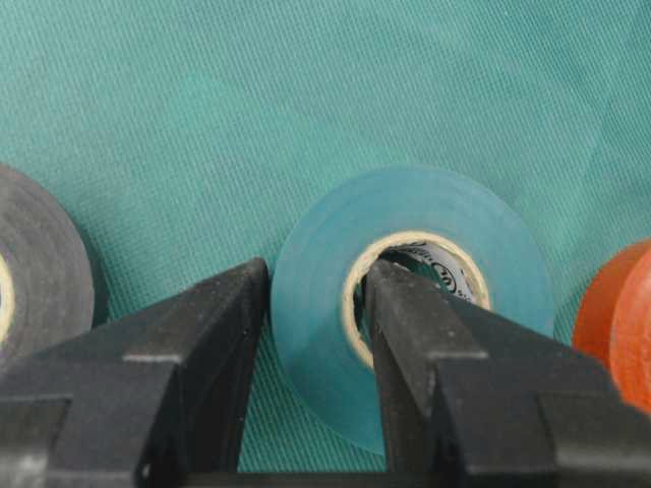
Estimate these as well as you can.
> Does the spot at (54, 331) lie farther from the camera than the spot at (637, 144)? Answer yes or no.
no
> Does the spot at (131, 397) lie farther from the camera than the spot at (218, 206)? Answer yes or no.
no
> Does the spot at (99, 141) lie farther from the camera than the spot at (316, 299)? Answer yes or no.
yes
